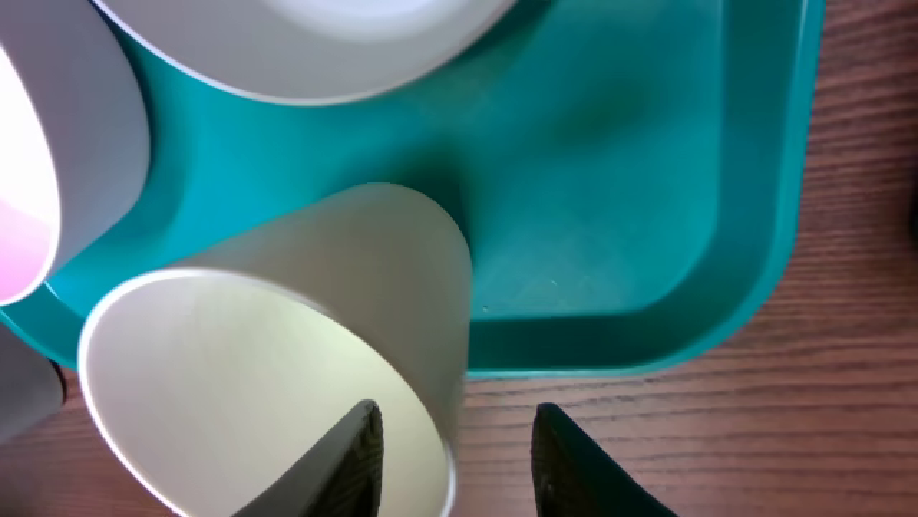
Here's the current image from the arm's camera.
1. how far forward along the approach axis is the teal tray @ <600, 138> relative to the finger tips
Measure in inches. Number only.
2.6
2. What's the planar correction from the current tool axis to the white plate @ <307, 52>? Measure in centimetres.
left by 3.7 / up by 6.9
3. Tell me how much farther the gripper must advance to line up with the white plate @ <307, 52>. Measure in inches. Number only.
2.2
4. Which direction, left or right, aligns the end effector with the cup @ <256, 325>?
left
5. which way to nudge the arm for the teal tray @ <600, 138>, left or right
right
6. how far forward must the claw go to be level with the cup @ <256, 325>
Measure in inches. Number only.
1.6
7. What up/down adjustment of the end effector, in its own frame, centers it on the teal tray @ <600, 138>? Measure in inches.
up by 1.8
